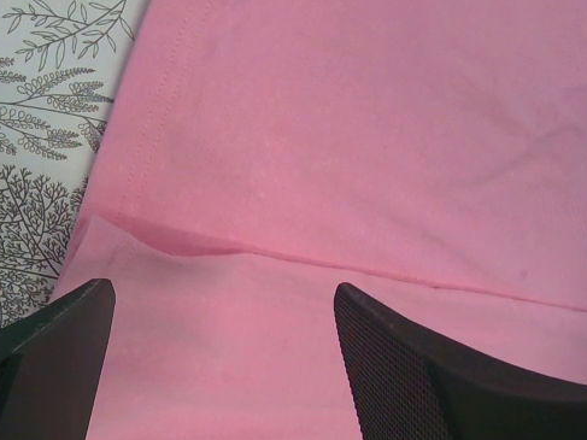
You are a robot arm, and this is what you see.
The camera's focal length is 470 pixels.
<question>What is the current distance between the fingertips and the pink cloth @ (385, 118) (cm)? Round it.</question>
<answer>14</answer>
